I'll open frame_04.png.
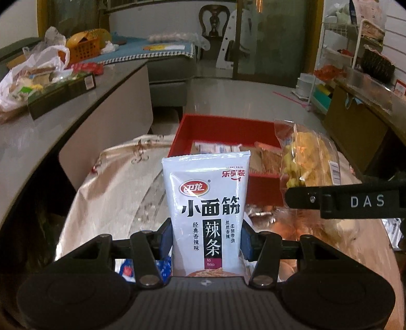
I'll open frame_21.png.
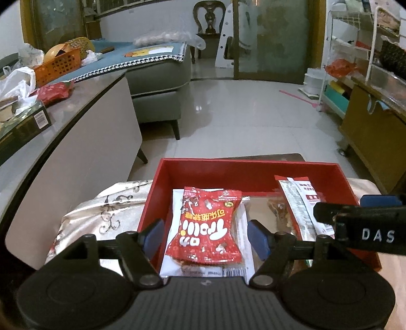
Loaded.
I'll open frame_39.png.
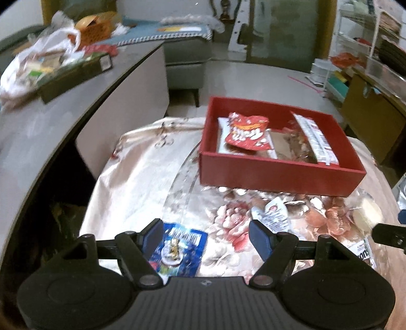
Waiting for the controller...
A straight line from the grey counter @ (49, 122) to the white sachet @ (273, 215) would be 38.1cm long.
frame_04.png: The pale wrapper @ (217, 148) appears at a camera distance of 40.2cm.
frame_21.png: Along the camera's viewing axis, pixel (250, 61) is 150.9cm out.
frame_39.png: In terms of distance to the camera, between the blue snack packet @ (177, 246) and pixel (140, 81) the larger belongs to pixel (140, 81).
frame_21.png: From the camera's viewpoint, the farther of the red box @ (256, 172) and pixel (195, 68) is pixel (195, 68).
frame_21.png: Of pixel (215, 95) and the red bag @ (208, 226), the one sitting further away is pixel (215, 95).
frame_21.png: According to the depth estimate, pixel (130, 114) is 59.9cm from the camera.
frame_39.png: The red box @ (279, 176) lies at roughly 26.3cm from the camera.
